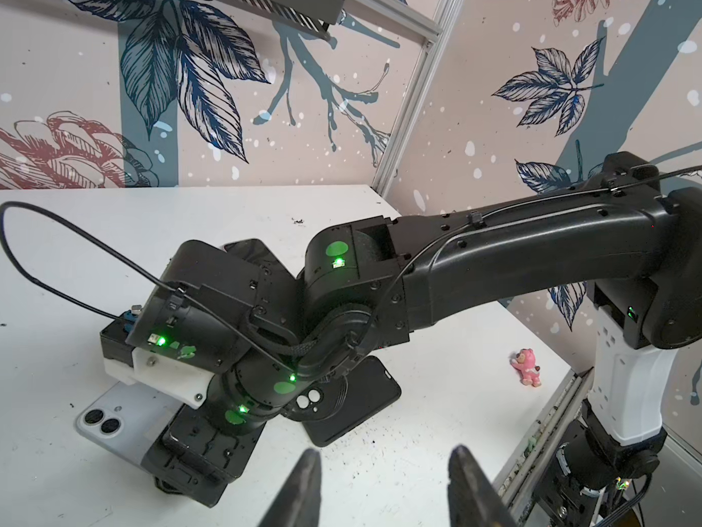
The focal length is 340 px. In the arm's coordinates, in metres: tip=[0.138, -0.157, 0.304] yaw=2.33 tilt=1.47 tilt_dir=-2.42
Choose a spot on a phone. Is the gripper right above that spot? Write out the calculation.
Phone: pixel (373, 389)
Going straight down, the gripper lands: below the image
Gap right in the image ≈ 0.104 m
Gap up in the image ≈ 0.267 m
Image right, in the arm's axes = (cos(yaw), sin(yaw)) = (cos(2.33), sin(2.33)) = (-0.688, 0.725)
Image up, in the arm's axes = (-sin(yaw), cos(yaw)) = (-0.725, -0.688)
Move = gap right · image right + gap up · image up = 0.104 · (-0.688, 0.725) + 0.267 · (-0.725, -0.688) = (-0.265, -0.108) m
New position = tip + move = (0.138, -0.157) + (-0.265, -0.108) = (-0.127, -0.265) m
Length of the move = √((-0.265)² + (-0.108)²) = 0.286 m
Lined up (within 0.02 m)? 0.286 ≥ 0.02, so no
